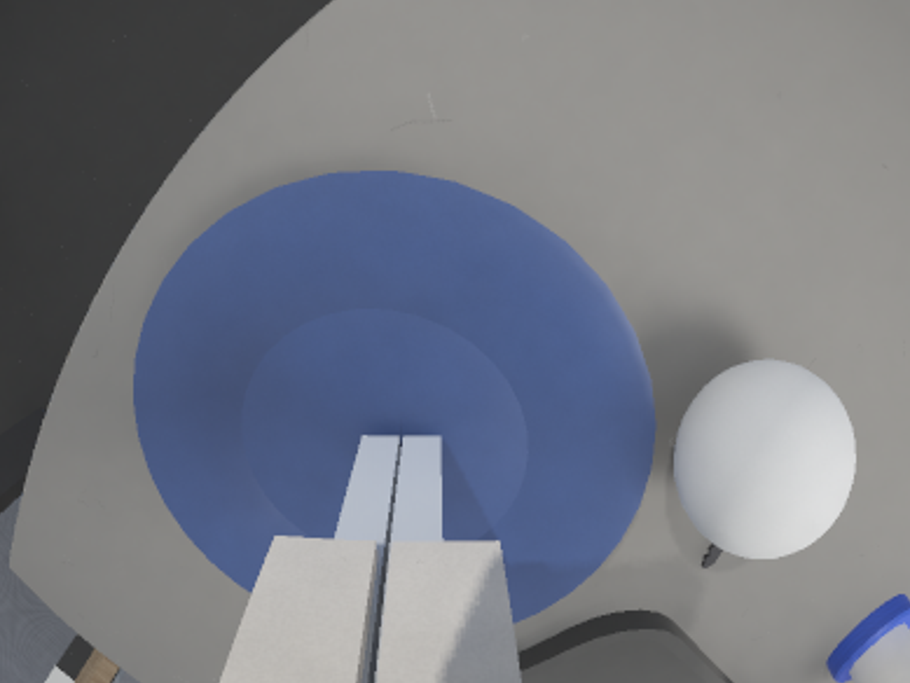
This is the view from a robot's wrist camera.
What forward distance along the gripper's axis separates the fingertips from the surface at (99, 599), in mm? 16
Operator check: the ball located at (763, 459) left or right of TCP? right
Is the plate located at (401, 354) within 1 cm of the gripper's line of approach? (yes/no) no
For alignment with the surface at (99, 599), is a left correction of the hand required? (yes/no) yes
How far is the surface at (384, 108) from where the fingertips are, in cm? 9.7
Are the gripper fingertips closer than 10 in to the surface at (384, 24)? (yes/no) yes
